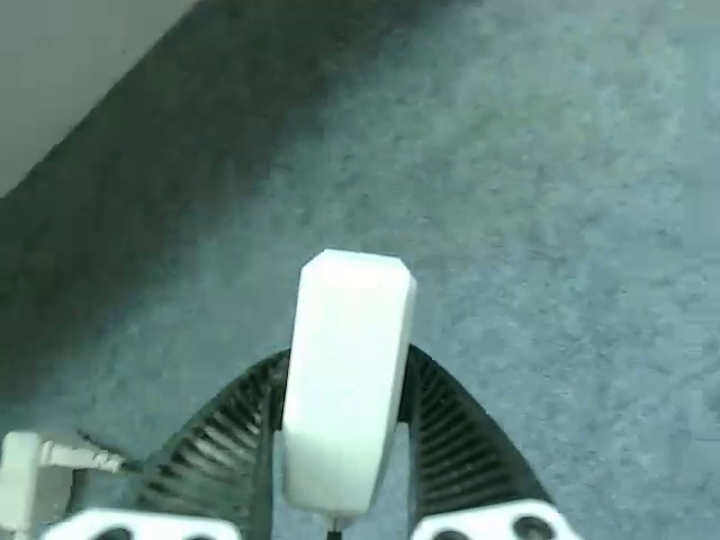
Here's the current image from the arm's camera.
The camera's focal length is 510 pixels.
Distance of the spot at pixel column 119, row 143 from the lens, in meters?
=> Approximately 0.289 m.
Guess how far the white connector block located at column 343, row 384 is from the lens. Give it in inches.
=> Approximately 4.2 in.
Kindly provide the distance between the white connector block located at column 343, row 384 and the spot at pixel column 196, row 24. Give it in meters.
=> Approximately 0.259 m.
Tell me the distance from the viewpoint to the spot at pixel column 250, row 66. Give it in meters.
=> Approximately 0.276 m.
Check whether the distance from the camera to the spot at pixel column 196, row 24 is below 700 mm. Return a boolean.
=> True
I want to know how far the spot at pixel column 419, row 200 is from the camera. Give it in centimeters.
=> Approximately 24.6 cm.
